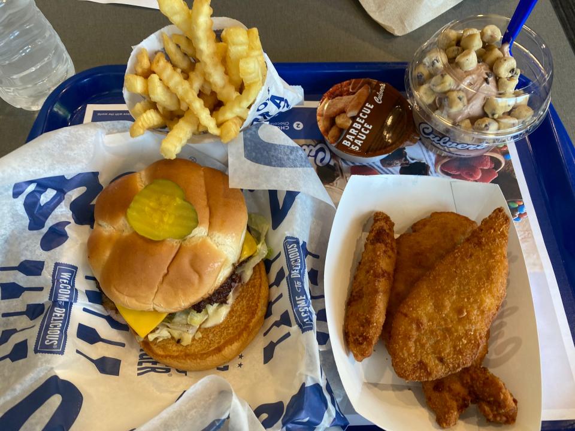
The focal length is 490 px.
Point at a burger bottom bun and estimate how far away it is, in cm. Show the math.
Pixel: (221, 333)
Endpoints: (169, 366), (269, 290)
Size in pixels = sqrt((269 - 169)^2 + (366 - 290)^2) = 126 px
True size ≈ 8.2 cm
Depth = focal length * true size / size in pixels = 490 * 8.2 / 126 = 31.9 cm
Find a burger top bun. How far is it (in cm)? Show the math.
Pixel: (168, 258)
Endpoints: (99, 282), (242, 194)
Size in pixels = sqrt((242 - 99)^2 + (282 - 194)^2) = 168 px
True size ≈ 10.5 cm
Depth = focal length * true size / size in pixels = 490 * 10.5 / 168 = 30.6 cm
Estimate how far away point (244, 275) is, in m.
0.334
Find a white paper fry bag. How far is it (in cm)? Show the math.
Pixel: (264, 99)
Endpoints: (131, 54), (298, 103)
Size in pixels = sqrt((298 - 131)^2 + (103 - 54)^2) = 174 px
True size ≈ 11.7 cm
Depth = focal length * true size / size in pixels = 490 * 11.7 / 174 = 32.9 cm
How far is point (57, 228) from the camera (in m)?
0.320
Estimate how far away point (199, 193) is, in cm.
31.6
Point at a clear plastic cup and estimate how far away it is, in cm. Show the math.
Pixel: (476, 91)
Endpoints: (414, 112), (551, 64)
Size in pixels = sqrt((551 - 414)^2 + (112 - 64)^2) = 145 px
True size ≈ 10.6 cm
Depth = focal length * true size / size in pixels = 490 * 10.6 / 145 = 35.8 cm
